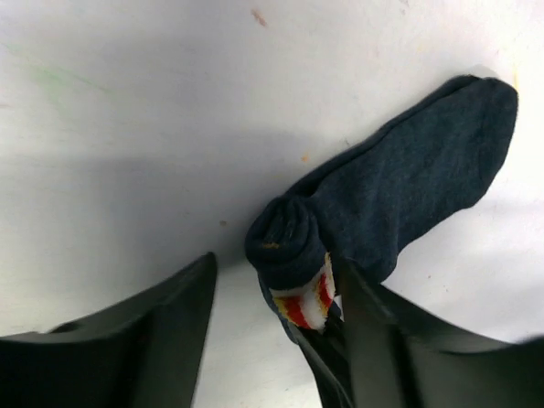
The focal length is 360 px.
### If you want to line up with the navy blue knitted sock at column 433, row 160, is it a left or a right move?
Looks like right.

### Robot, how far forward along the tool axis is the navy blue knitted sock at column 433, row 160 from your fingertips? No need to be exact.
6 centimetres from the fingertips.

